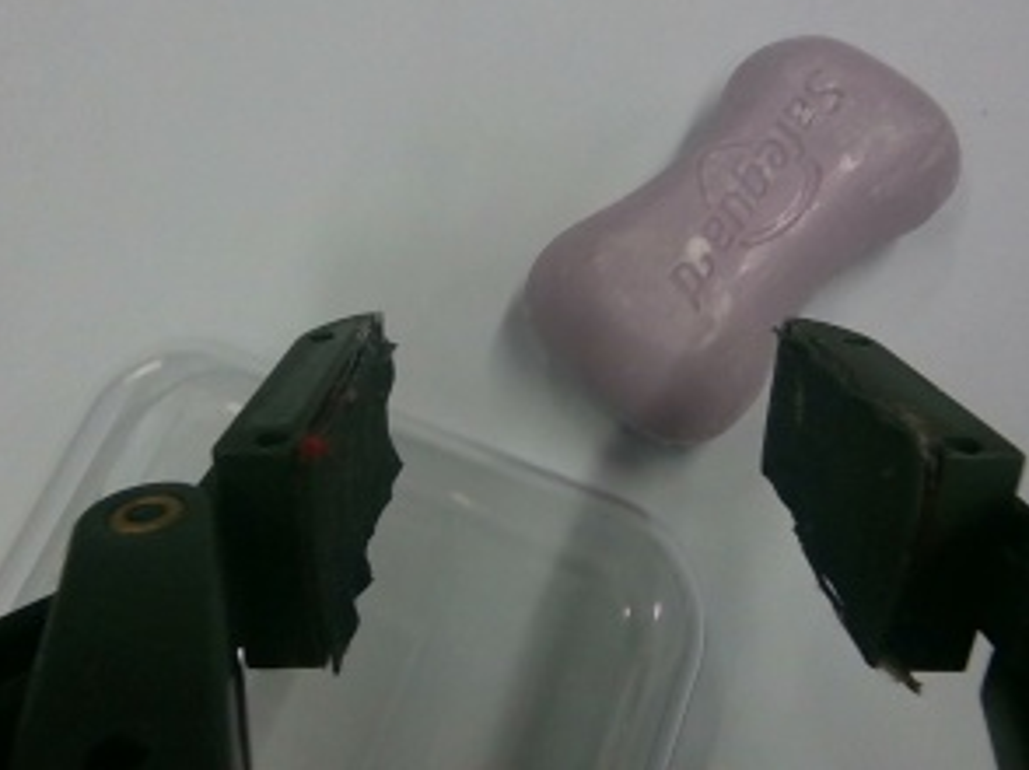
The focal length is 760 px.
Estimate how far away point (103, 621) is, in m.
0.057
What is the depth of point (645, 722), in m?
0.145
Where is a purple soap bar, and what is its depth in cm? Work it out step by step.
Location: (817, 169)
Opposite edges: (588, 385), (898, 76)
Apparent span = √((898 - 588)² + (385 - 76)²) = 438 px
True span ≈ 8.6 cm
Distance from the camera = focal length × true span / apparent span = 760 × 8.6 / 438 = 14.9 cm
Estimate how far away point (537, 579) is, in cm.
15.6
